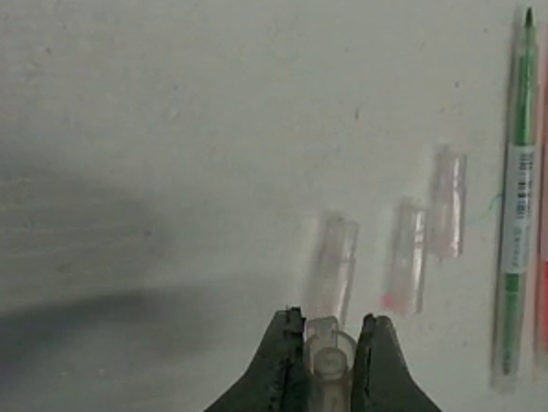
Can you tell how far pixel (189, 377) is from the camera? 7.0 inches.
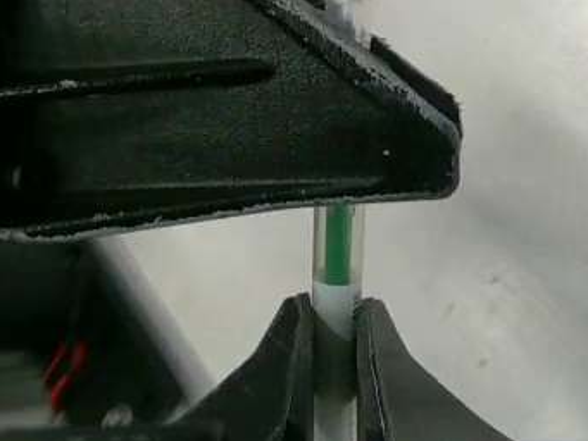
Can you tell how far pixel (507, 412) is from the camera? 9.7 inches.
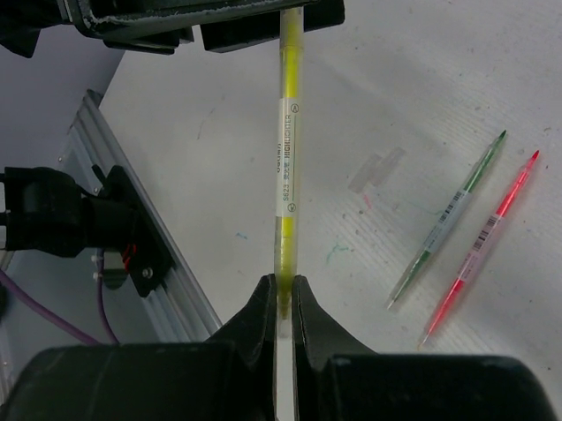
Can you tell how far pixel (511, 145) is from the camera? 8.8 inches.
